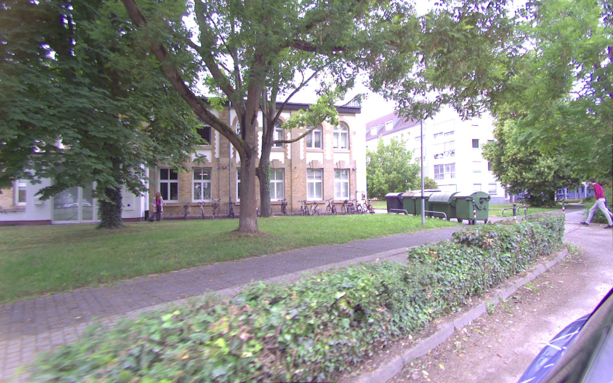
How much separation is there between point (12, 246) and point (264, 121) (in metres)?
11.4

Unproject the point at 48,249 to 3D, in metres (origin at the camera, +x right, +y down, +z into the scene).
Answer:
(-6.38, 1.48, 7.95)

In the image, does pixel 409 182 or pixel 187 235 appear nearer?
pixel 187 235

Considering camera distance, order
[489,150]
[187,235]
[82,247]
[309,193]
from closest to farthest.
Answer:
[82,247] → [187,235] → [309,193] → [489,150]

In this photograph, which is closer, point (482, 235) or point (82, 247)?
point (482, 235)

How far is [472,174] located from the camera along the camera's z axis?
43980 millimetres

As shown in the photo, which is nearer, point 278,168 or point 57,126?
point 57,126

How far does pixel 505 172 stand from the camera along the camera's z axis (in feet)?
98.6

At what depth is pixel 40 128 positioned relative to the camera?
769 cm

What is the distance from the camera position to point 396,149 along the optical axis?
3974 cm

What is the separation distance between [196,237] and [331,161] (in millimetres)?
15767

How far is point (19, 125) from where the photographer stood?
7.95 meters

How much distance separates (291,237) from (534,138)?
13.2 metres

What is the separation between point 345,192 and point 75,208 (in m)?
17.9

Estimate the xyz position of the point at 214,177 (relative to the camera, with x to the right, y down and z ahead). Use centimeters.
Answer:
(-588, -69, 2127)

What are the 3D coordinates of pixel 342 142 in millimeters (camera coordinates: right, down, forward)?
(3074, -3321, 24360)

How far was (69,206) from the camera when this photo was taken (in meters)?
19.1

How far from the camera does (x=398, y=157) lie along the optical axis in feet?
124

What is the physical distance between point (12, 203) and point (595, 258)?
85.2 feet

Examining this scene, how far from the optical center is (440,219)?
48.9 ft

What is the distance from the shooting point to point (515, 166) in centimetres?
2839

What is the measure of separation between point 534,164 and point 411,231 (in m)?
23.5

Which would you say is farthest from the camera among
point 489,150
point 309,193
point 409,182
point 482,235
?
point 409,182
